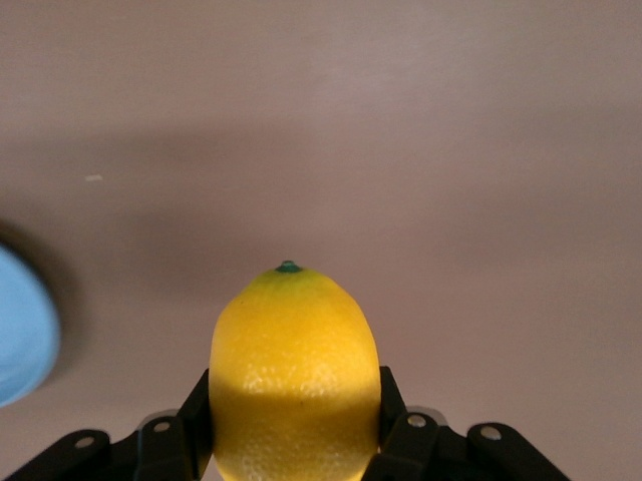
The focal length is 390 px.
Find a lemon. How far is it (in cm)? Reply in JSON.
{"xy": [295, 386], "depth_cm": 11.3}
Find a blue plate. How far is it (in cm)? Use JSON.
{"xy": [30, 326], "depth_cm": 36.0}
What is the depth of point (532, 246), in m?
0.394
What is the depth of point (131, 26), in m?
0.295
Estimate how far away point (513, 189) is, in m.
0.370
